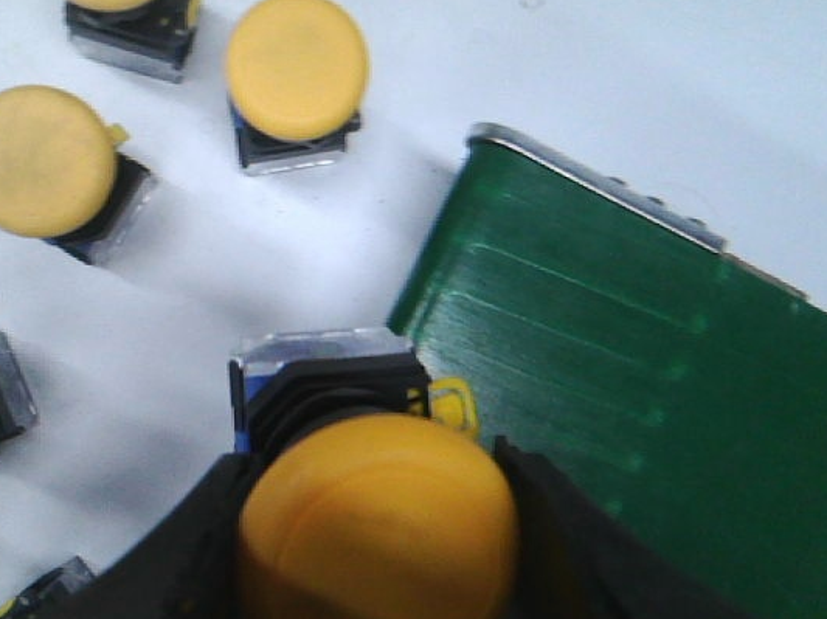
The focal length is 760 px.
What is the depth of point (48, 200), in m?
0.193
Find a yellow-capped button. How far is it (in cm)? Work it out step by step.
Location: (297, 58)
Edges: (227, 66), (368, 66)
Size in pixels = 368 - 227 = 141 px
Actual size ≈ 3.7 cm
Distance = focal length × actual size / size in pixels = 760 × 3.7 / 141 = 19.9 cm
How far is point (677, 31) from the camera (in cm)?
29.6
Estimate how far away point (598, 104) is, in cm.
29.2
